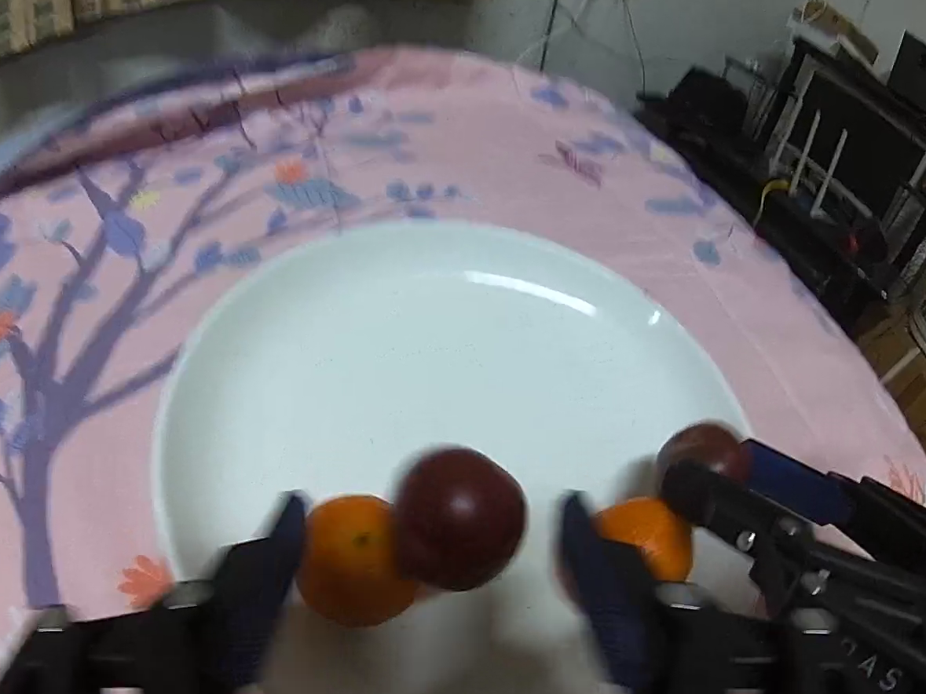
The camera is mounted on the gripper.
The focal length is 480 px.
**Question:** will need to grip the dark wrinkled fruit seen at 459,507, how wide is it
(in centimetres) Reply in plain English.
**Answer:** The breadth of the dark wrinkled fruit seen at 459,507 is about 3.5cm.

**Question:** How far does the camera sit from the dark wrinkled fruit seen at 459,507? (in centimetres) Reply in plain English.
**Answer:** The camera sees the dark wrinkled fruit seen at 459,507 at a depth of 11.8cm.

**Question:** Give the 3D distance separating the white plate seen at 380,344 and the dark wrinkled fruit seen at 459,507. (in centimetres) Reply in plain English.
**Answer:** In the real scene, the white plate seen at 380,344 and the dark wrinkled fruit seen at 459,507 are separated by 12.7cm, point to point.

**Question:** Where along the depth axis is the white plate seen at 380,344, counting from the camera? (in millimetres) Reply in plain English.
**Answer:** In camera coordinates, the white plate seen at 380,344 has a depth of 231mm.

